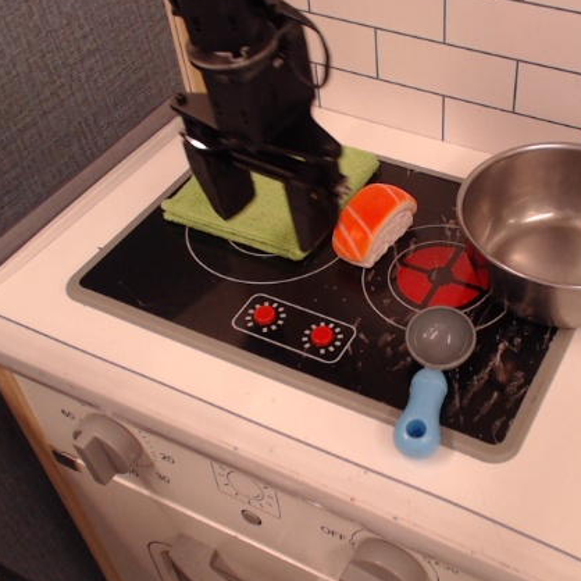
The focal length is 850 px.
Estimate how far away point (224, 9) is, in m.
0.35
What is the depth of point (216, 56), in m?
0.36
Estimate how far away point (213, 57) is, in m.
0.36
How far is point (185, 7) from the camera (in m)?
0.35
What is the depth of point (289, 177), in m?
0.41
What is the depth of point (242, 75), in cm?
36.5
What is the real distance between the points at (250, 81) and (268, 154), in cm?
5.1
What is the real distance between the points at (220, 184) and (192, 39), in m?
0.09
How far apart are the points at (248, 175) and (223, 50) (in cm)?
10.1
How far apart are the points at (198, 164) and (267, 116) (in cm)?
6.0
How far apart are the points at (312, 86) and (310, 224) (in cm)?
6.6
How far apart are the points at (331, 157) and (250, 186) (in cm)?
9.6
